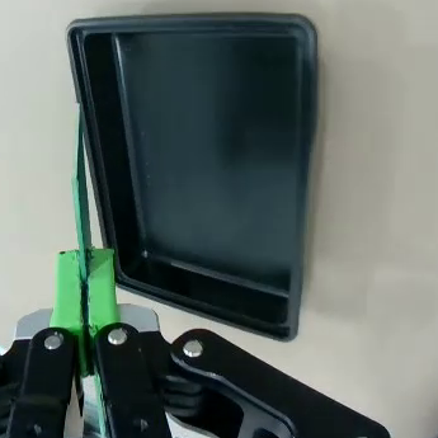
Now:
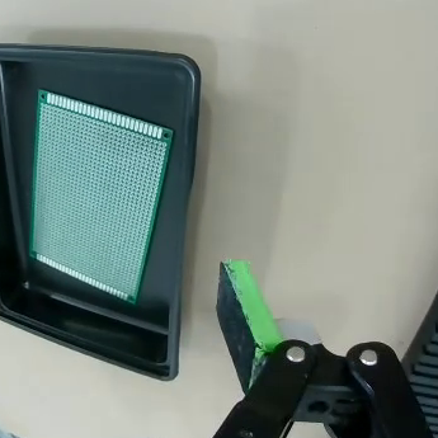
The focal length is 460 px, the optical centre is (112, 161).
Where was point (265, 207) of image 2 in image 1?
[380, 158]
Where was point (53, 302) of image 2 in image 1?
[174, 270]
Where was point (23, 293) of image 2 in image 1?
[142, 262]
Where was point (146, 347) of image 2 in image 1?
[266, 309]
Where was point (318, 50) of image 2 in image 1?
out of view
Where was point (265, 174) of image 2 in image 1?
[378, 125]
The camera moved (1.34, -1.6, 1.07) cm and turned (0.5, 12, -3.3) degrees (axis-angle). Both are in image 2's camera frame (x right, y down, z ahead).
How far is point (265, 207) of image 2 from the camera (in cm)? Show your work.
In image 1: (380, 158)
Lens distortion: too large to triangulate
Estimated depth ≈ 22.0 cm
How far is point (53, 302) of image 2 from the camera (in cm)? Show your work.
In image 1: (174, 270)
Lens distortion: too large to triangulate
Estimated depth ≈ 30.7 cm
